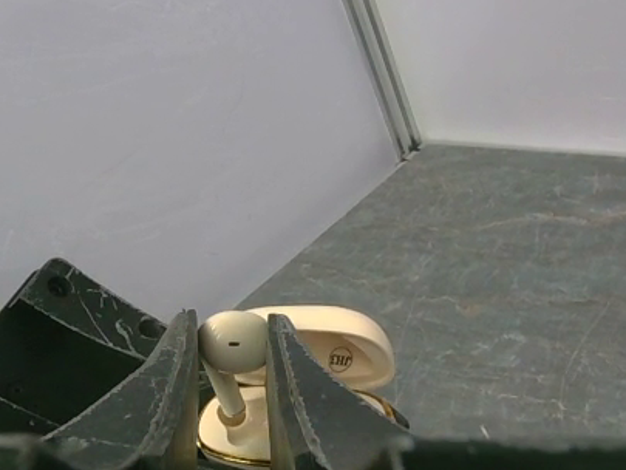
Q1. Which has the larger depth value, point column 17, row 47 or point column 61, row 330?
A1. point column 17, row 47

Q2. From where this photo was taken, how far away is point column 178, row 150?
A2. 72.6 centimetres

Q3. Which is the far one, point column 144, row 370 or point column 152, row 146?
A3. point column 152, row 146

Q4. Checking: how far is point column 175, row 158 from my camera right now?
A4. 72.5 centimetres

